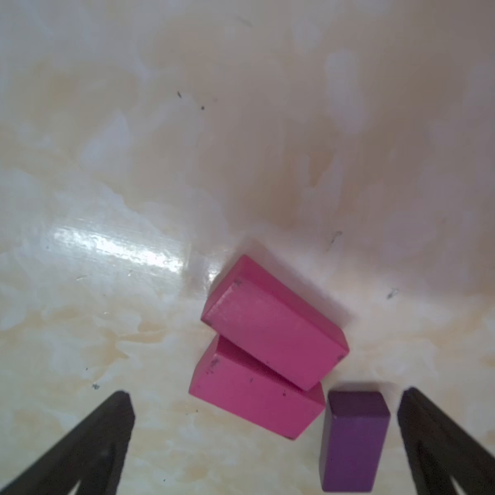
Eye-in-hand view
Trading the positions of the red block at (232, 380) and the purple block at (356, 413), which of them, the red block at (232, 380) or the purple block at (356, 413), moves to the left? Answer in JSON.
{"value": "the purple block"}
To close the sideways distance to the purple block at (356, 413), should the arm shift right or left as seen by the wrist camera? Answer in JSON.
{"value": "right"}
